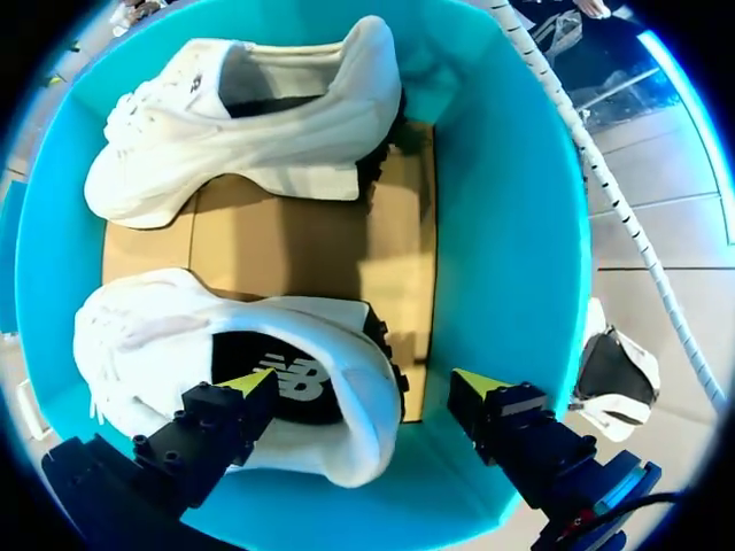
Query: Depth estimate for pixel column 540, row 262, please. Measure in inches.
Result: About 3.4in.
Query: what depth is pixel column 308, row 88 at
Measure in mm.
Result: Close to 128mm.
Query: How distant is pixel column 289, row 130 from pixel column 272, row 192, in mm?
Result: Somewhere around 81mm.
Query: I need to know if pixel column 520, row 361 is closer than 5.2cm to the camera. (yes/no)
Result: no
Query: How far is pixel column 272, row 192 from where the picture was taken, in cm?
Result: Its depth is about 17.0cm.
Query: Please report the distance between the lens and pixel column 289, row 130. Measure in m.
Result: The depth is 0.097m.
